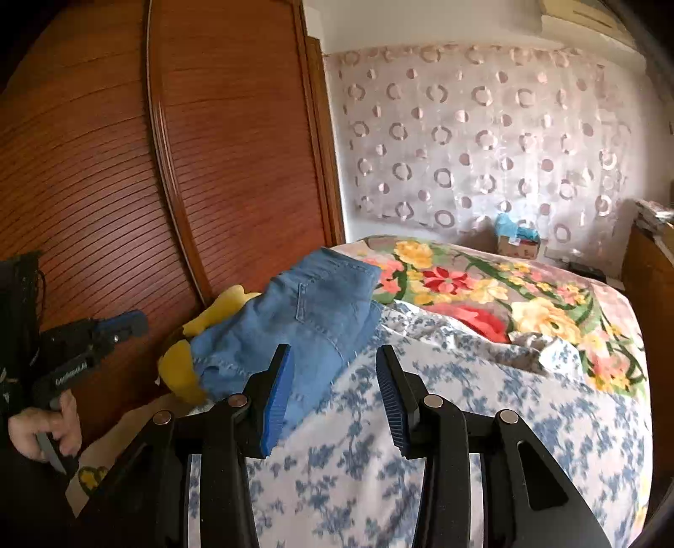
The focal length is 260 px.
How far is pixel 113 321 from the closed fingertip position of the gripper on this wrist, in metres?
0.179

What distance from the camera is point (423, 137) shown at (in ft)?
5.396

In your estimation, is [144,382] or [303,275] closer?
[303,275]

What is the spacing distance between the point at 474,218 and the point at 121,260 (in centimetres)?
206.2

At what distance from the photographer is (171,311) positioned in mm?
712

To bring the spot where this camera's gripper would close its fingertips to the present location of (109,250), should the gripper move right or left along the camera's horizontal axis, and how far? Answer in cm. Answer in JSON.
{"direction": "left", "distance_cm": 57.5}

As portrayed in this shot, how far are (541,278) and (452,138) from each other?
3.871ft

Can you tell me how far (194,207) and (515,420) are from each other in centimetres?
85.3

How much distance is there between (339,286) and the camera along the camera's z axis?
400 millimetres

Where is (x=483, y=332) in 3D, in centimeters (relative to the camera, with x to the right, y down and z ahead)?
(47.9, 12.5, 75.8)

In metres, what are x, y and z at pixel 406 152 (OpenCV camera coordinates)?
(0.556, -1.066, 1.780)

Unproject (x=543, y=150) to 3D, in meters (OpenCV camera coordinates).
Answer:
(1.405, -0.958, 1.186)

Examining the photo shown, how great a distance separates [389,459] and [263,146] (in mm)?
1012

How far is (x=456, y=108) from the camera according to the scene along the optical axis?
4.572 feet

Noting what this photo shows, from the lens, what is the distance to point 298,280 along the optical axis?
412mm

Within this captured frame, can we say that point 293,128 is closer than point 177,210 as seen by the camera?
No

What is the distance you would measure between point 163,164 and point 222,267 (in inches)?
15.66

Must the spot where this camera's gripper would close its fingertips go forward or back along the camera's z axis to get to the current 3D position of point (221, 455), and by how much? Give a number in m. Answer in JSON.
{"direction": "back", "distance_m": 0.073}

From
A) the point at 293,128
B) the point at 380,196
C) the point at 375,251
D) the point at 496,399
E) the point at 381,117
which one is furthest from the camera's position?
the point at 380,196

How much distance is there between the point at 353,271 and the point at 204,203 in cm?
58.2

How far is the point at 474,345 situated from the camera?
0.683 m

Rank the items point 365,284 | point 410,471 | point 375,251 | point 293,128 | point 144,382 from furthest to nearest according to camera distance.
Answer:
point 375,251, point 293,128, point 144,382, point 365,284, point 410,471

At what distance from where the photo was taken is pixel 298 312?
0.366 meters

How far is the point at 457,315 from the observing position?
84.0 centimetres

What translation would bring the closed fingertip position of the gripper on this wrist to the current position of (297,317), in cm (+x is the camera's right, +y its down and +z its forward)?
(-4.9, -0.4, 23.0)

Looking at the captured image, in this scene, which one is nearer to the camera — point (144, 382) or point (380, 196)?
point (144, 382)

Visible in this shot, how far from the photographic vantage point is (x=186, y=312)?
0.757 meters
